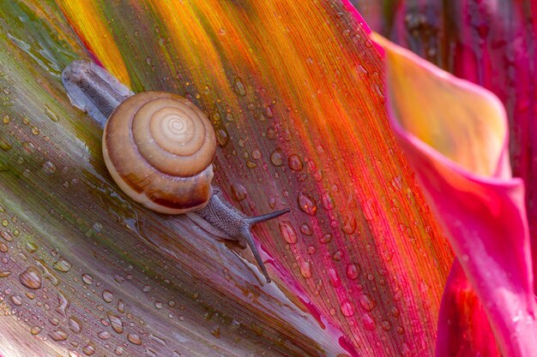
The distance from the camera to the snail shell seen at [161, 151] is 15.3 centimetres.
The snail shell seen at [161, 151] measures 2.5 centimetres across.
